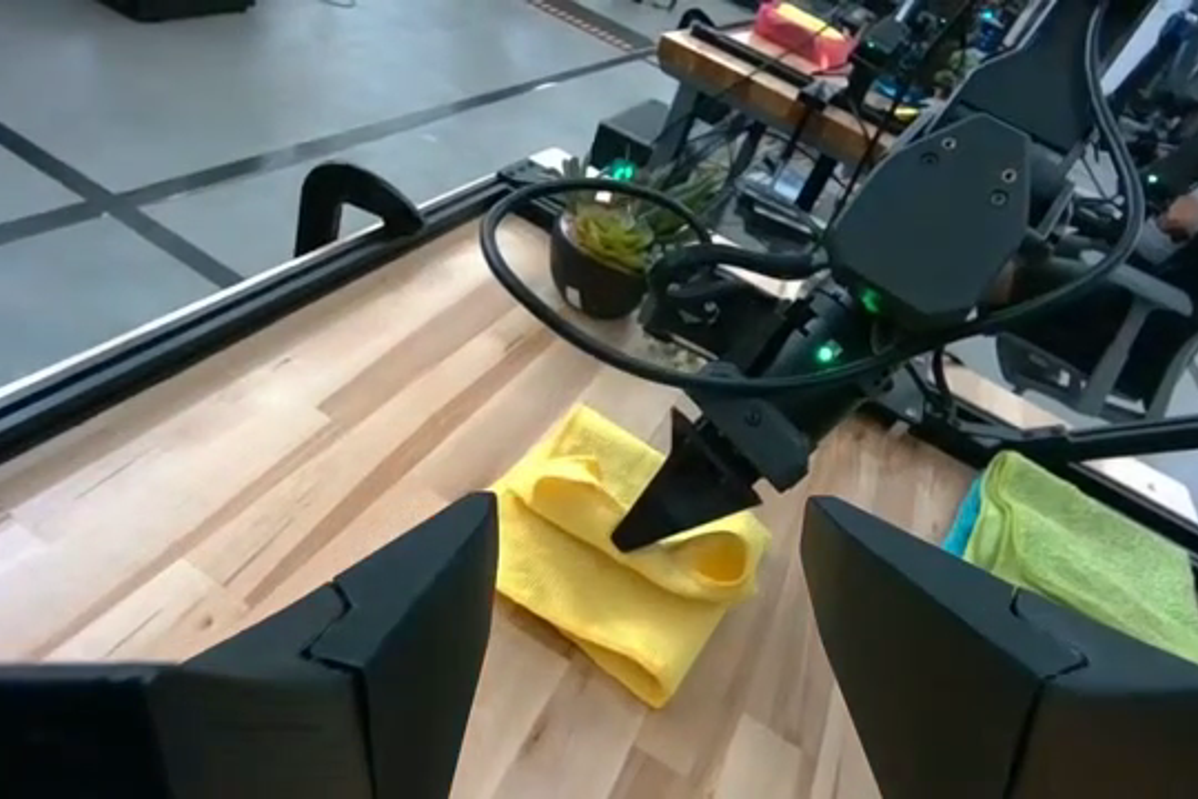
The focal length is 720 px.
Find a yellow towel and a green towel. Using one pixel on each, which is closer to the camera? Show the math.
Yellow towel: at (635, 602), depth ≈ 38.2 cm
Green towel: at (1054, 544), depth ≈ 47.9 cm
Depths: 38.2 < 47.9
Answer: yellow towel
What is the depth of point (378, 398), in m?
0.44
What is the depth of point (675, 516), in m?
0.35
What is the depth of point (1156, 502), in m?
0.63
